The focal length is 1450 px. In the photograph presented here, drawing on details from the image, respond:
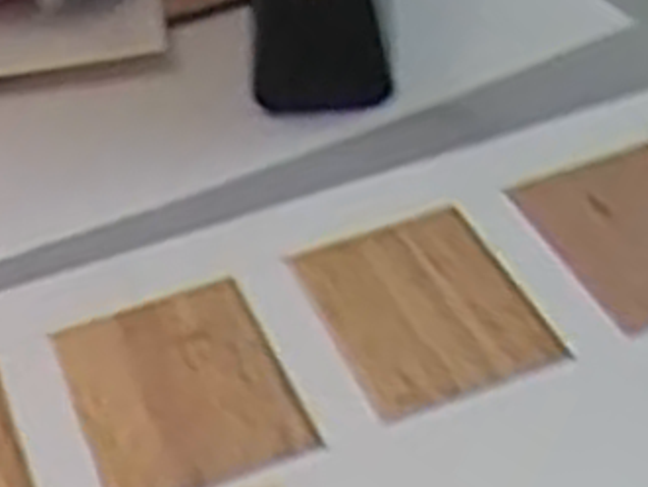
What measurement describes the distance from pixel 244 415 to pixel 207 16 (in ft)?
1.015

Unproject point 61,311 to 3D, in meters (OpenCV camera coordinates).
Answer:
(-0.120, 0.031, 0.662)

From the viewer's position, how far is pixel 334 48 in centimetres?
77.6

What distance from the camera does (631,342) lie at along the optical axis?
621 mm

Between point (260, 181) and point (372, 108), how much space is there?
0.082m

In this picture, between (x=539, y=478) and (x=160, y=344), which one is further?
(x=160, y=344)

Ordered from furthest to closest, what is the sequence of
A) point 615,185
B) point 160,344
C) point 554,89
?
point 554,89
point 615,185
point 160,344

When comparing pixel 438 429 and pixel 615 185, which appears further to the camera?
pixel 615 185

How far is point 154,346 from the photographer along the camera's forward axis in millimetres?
639

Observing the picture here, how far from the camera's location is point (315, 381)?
616 mm

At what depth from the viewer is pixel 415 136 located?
2.483 feet

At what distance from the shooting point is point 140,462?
1.925ft

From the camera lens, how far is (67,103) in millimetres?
798

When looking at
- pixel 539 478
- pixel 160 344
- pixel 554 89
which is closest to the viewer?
pixel 539 478

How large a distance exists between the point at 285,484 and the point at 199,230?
0.162 meters

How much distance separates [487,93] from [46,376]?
11.95 inches

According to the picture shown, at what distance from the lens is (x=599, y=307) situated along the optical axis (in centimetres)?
63.8

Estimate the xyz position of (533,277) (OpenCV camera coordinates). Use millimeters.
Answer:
(94, 15, 659)

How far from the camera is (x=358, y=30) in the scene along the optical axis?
0.765m

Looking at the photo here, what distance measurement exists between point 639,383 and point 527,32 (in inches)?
11.69

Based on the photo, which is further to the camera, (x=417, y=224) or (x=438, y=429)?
(x=417, y=224)

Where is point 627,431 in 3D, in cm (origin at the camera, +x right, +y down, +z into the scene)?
(12.1, 7.5, 59.0)

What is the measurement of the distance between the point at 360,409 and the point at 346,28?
0.247 meters
